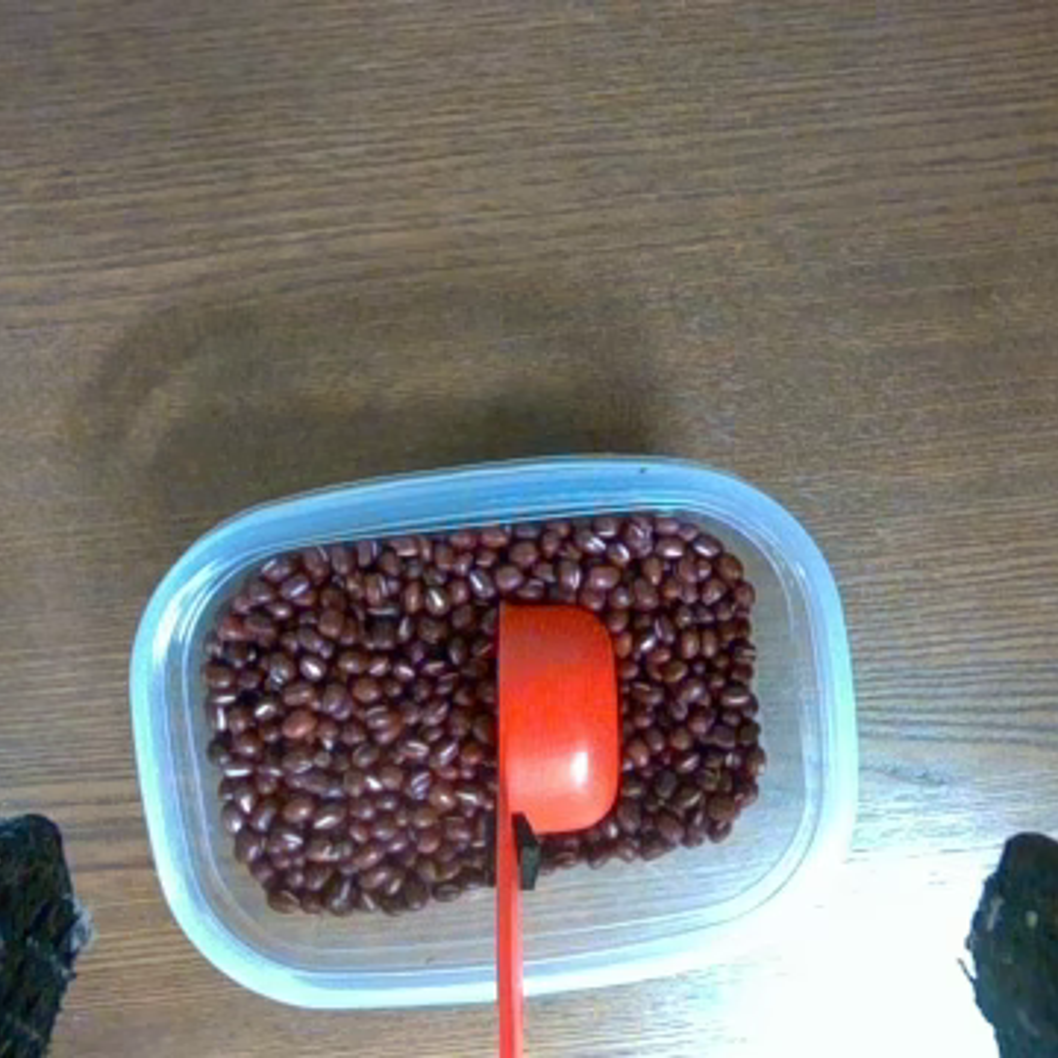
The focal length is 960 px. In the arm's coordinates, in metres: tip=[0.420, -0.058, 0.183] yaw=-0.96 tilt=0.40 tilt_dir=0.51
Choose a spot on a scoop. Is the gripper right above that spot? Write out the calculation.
Scoop: at (556, 674)
Where the gripper would land: (519, 661)
Error right in the image ≈ 0.009 m
Error up in the image ≈ -0.004 m
Image right, in the arm's axes = (cos(yaw), sin(yaw)) = (cos(-0.96), sin(-0.96)) = (0.574, -0.819)
Image up, in the arm's axes = (-sin(yaw), cos(yaw)) = (0.819, 0.574)
Move = error right × image right + error up × image up = 0.009 × (0.574, -0.819) + (-0.004) × (0.819, 0.574) = (0.002, -0.010) m
Target = tip + move = (0.420, -0.058) + (0.002, -0.010) = (0.422, -0.068) m
Length of the move = √(0.002² + (-0.010)²) = 0.010 m
Lined up (within 0.02 m)? 0.010 < 0.02, so yes
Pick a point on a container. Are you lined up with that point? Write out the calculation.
Container: at (627, 921)
Where the gripper would land: (519, 661)
Error right in the image ≈ 0.026 m
Error up in the image ≈ -0.064 m
Image right, in the arm's axes = (cos(yaw), sin(yaw)) = (cos(-0.96), sin(-0.96)) = (0.574, -0.819)
Image up, in the arm's axes = (-sin(yaw), cos(yaw)) = (0.819, 0.574)
Move = error right × image right + error up × image up = 0.026 × (0.574, -0.819) + (-0.064) × (0.819, 0.574) = (-0.037, -0.058) m
Target = tip + move = (0.420, -0.058) + (-0.037, -0.058) = (0.383, -0.116) m
Length of the move = √((-0.037)² + (-0.058)²) = 0.069 m
Lined up (within 0.02 m)? 0.069 ≥ 0.02, so no
